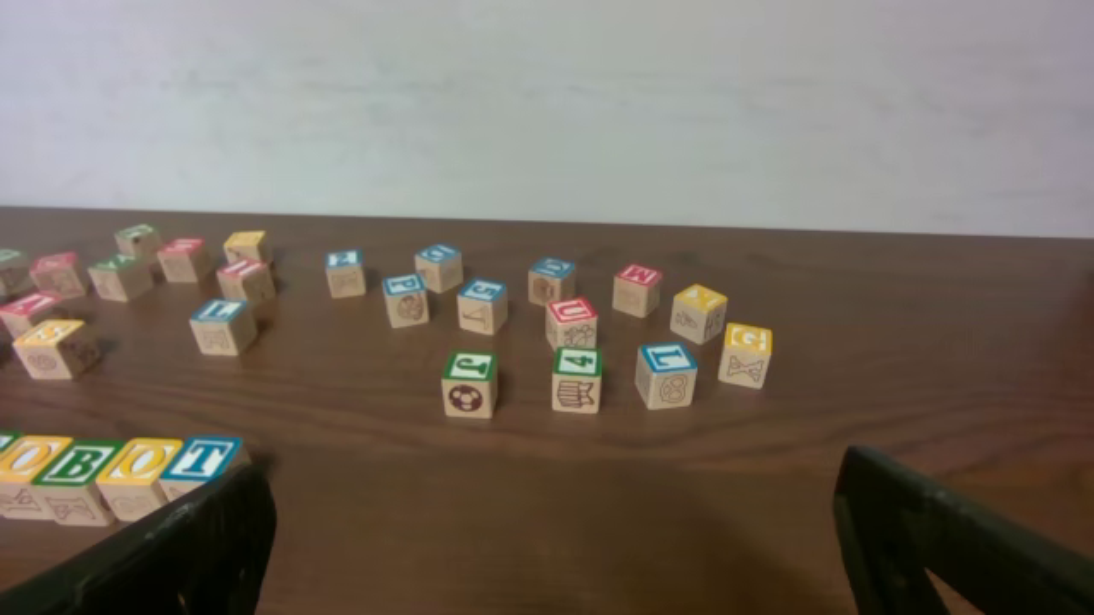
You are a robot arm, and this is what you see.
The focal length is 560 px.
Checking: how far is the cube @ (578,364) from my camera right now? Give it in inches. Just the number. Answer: 13.9
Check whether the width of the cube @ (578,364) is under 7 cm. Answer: yes
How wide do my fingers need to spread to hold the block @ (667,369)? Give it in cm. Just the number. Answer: 3.8
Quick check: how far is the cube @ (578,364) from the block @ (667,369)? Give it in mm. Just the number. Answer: 56
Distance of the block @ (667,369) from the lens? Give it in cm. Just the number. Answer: 34.7
